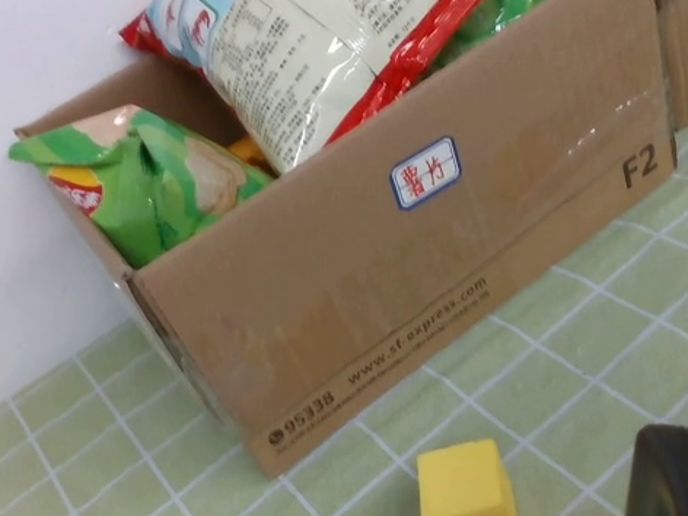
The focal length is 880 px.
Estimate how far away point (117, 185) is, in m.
0.41
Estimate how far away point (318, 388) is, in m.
0.44
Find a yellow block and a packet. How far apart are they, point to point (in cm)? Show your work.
Yellow block: pixel (465, 489), depth ≈ 37.2 cm
Packet: pixel (150, 182), depth ≈ 40.5 cm
Difference in the image plane ≈ 19.3 cm
Depth difference = 40.5 - 37.2 = 3.3 cm
Total distance = √(difference in the image plane² + depth difference²) = √(19.3² + 3.3²) = 19.6 cm
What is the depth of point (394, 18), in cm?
41.5
